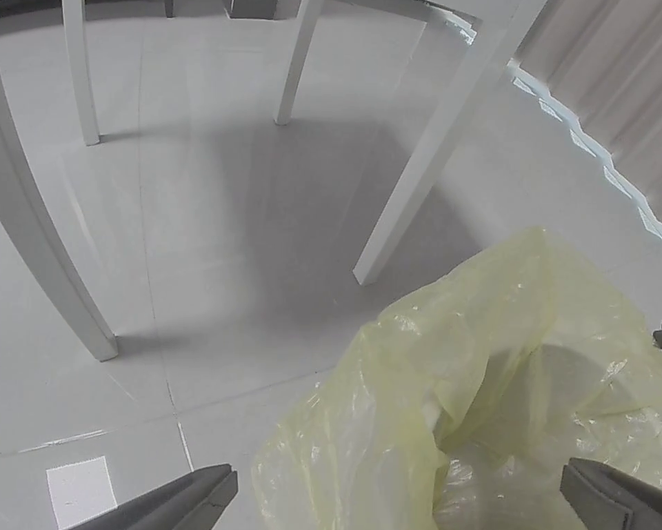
### Which lies at the greater depth: pixel 265,206 or pixel 318,83?
Pixel 318,83

### Next: depth of pixel 592,118 minus depth of pixel 429,275.
0.581 meters

### How far off is pixel 254,68 from whoever took this picture?
0.776 meters

### Please report the distance between the lens and pixel 409,66.
1.039 meters

### What's the z-distance of pixel 238,94 from the camera?
0.697 meters

